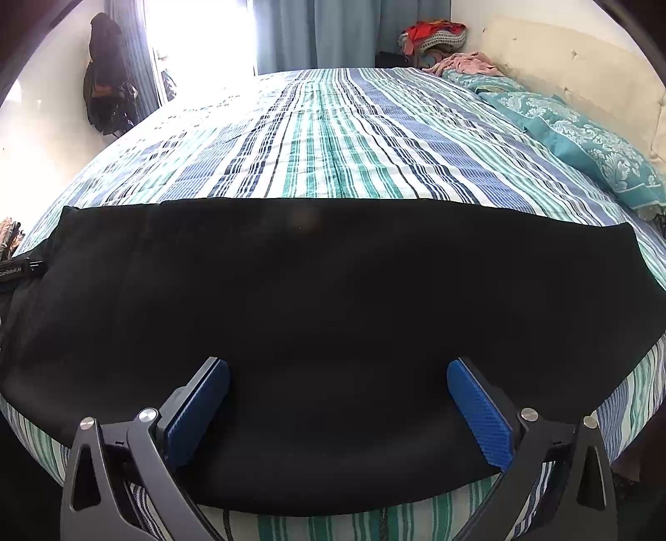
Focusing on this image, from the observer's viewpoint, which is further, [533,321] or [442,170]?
[442,170]

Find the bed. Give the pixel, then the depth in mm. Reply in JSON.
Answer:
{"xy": [333, 137], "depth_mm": 304}

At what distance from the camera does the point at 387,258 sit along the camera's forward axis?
142mm

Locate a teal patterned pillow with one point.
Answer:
[590,145]

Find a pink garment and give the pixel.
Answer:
(470,62)

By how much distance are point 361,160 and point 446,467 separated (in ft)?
0.895

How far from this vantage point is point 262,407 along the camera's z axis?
9.7cm

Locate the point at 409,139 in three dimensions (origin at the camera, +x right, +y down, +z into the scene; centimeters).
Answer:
(10.4, -21.1, 31.2)

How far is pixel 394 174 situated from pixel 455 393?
8.03 inches

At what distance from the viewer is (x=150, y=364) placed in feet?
0.350

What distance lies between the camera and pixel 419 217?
158 millimetres

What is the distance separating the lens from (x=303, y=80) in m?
0.785

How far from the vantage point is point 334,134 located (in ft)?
1.035

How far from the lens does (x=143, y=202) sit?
0.719 feet

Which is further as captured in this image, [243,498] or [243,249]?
[243,249]

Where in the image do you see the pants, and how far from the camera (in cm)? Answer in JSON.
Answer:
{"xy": [333, 291], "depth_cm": 13.1}

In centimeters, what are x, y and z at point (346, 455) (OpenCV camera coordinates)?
(0.4, 6.6, 8.5)

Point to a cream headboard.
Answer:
(574,67)

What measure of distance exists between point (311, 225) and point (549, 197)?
291mm

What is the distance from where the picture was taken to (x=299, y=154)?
0.870 feet

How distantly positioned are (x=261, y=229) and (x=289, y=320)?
0.064m

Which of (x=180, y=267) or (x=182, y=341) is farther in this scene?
(x=180, y=267)
